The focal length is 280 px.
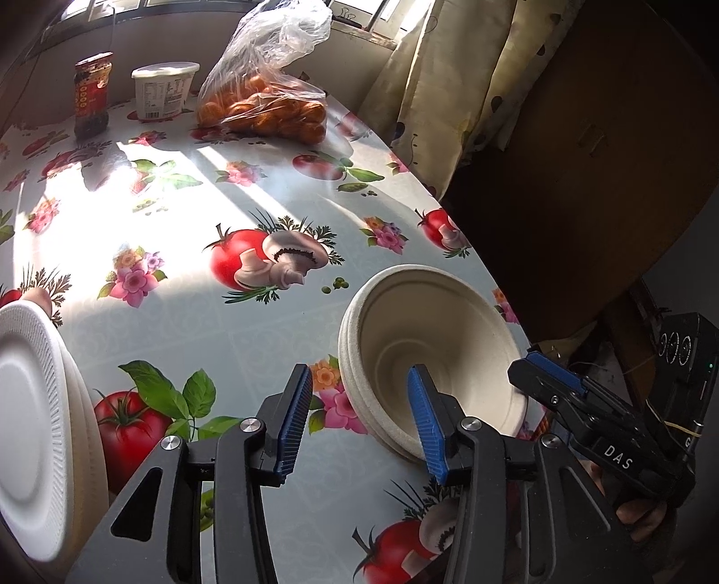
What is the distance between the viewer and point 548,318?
2.586ft

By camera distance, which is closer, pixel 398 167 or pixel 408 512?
pixel 408 512

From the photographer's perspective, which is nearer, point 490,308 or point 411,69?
point 490,308

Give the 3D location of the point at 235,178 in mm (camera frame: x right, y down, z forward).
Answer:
(-132, -133, 257)

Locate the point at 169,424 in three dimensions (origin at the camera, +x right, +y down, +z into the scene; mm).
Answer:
(-108, 70, 120)

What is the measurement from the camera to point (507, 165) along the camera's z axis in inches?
30.50

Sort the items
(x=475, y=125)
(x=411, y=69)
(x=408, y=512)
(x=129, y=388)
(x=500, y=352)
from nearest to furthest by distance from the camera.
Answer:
(x=129, y=388)
(x=408, y=512)
(x=500, y=352)
(x=411, y=69)
(x=475, y=125)

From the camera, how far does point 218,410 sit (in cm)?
13.8

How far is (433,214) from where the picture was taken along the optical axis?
34.8 centimetres

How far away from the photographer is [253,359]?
16.6 centimetres

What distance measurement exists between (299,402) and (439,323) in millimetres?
134

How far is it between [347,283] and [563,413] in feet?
0.625

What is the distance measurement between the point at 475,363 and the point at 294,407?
14.9cm

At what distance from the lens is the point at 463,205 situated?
94.6 centimetres

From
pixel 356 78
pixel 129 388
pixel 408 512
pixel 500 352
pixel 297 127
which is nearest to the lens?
pixel 129 388

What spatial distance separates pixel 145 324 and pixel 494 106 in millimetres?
980

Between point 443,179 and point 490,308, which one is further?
point 443,179

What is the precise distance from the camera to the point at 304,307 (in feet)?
0.666

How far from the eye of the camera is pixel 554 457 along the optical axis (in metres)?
0.054

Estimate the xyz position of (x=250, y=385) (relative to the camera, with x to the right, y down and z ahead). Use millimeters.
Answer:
(-66, 51, 156)

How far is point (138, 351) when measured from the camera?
13.3cm

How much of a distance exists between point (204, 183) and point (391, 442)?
0.928ft

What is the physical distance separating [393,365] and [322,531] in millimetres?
122
